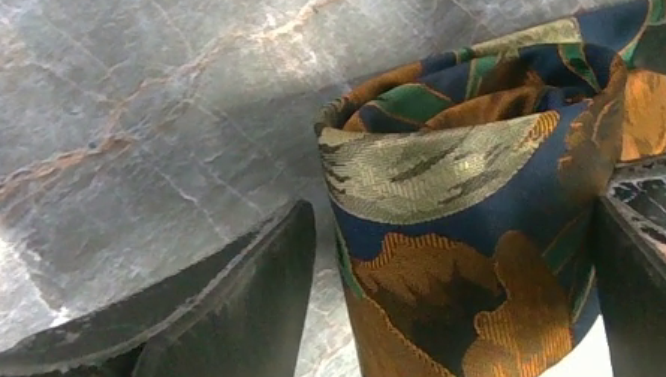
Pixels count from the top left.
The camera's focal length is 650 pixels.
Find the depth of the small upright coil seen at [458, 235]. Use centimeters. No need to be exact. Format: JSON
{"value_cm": 12}
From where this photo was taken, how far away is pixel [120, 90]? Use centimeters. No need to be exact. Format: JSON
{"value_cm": 15}
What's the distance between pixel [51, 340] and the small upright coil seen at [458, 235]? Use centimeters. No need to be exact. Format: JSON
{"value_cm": 7}
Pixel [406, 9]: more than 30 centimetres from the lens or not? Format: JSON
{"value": false}
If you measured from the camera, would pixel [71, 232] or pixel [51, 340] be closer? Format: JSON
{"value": "pixel [51, 340]"}
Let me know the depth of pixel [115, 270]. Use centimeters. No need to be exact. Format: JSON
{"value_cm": 15}
